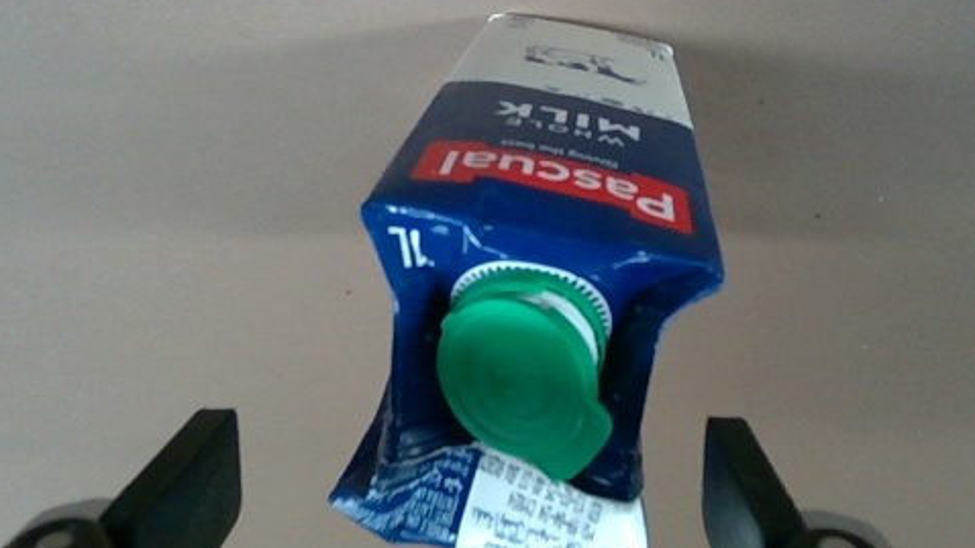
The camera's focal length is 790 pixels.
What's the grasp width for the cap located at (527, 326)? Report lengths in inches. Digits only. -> 1.2
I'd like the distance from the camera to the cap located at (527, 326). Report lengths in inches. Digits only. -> 5.4
